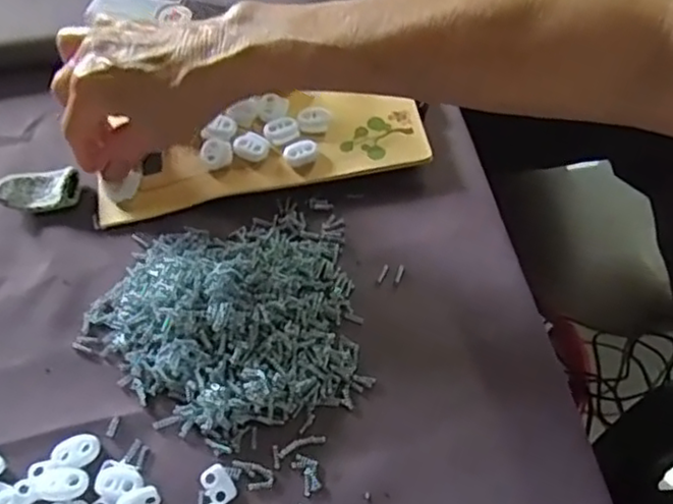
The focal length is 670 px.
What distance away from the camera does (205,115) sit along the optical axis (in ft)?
1.264

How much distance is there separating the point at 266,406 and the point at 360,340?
2.45 inches

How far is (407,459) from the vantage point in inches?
13.27

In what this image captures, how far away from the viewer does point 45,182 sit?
0.446 metres

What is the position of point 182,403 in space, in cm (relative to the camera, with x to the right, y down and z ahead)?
(-7.8, 7.9, 36.3)

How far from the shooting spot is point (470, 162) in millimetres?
433

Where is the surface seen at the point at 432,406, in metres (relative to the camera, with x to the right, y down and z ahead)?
(0.051, 0.081, 0.348)

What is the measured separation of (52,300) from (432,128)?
0.819ft

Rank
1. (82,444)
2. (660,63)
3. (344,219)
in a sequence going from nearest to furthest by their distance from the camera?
(660,63), (82,444), (344,219)

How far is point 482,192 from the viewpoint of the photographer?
0.420 m

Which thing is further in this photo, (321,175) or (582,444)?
(321,175)

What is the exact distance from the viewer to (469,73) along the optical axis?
1.053 feet

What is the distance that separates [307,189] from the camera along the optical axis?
427 millimetres

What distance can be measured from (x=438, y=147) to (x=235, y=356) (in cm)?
18.6

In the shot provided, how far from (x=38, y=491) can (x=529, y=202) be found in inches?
29.40

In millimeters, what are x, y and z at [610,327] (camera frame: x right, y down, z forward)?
(391, 107, 914)

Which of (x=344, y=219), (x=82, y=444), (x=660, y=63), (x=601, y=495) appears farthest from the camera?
(x=344, y=219)

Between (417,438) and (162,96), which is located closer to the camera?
(417,438)

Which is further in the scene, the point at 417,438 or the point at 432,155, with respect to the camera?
the point at 432,155

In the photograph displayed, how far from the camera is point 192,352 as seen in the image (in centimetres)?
36.5

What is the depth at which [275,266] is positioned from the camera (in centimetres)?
38.4

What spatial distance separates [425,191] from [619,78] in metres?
0.160

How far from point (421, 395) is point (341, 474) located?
0.057 m
